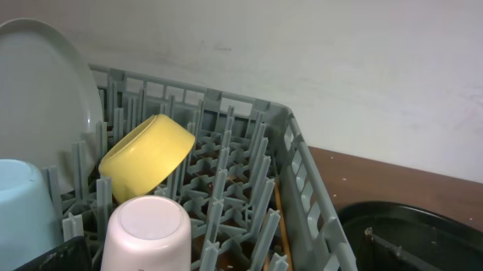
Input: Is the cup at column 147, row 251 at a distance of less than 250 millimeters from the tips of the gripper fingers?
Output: Yep.
